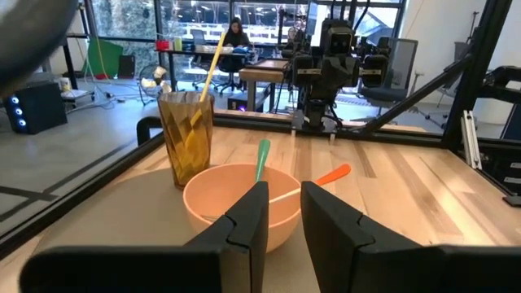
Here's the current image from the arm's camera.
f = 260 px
In the pointing direction, the distance still to close between the jaws and the bowl at (216, 188) is 23.8 centimetres.
The sideways correction needed to align the end effector with the bowl at (216, 188) is 7.7 centimetres left.
The forward distance from the fingertips along the gripper's pointing direction to the green-handled utensil at (264, 142) is 28.7 centimetres.
For the fingers to line up with the green-handled utensil at (264, 142), the hand should shift 0.7 centimetres left.
